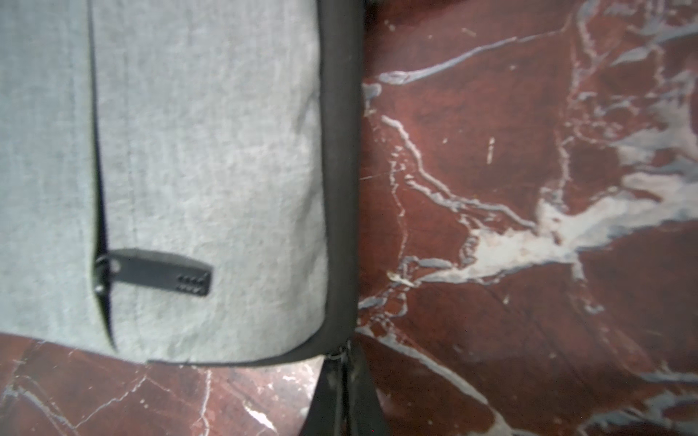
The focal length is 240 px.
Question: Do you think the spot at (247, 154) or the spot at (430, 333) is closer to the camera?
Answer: The spot at (247, 154)

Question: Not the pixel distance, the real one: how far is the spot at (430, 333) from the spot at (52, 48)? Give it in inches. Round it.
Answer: 6 inches

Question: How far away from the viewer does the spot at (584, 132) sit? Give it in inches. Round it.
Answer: 3 inches

